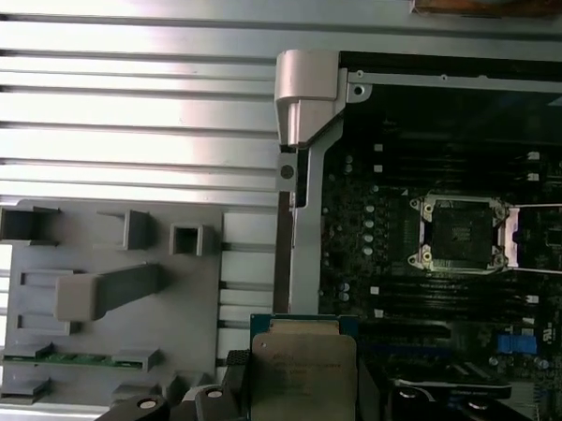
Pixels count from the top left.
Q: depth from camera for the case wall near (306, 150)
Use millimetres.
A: 236
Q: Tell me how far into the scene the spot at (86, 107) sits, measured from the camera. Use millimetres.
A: 401
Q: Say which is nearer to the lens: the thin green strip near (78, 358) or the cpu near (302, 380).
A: cpu
